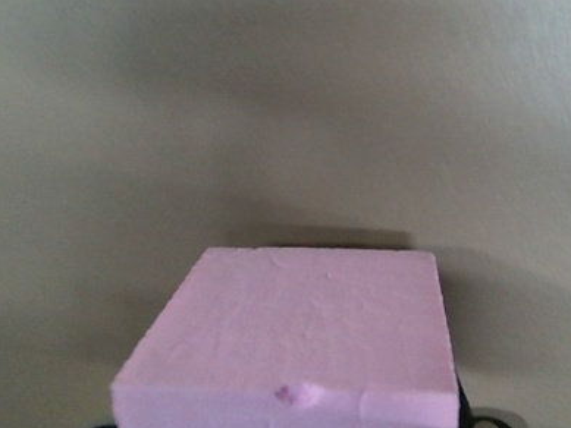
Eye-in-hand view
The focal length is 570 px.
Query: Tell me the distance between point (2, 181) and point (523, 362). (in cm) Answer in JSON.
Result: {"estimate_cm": 16.9}
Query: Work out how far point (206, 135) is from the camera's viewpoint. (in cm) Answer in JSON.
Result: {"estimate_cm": 16.6}
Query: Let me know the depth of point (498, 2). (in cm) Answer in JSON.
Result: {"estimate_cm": 13.7}
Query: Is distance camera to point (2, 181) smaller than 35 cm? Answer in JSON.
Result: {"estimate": true}
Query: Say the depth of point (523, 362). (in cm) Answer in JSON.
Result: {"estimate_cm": 16.9}
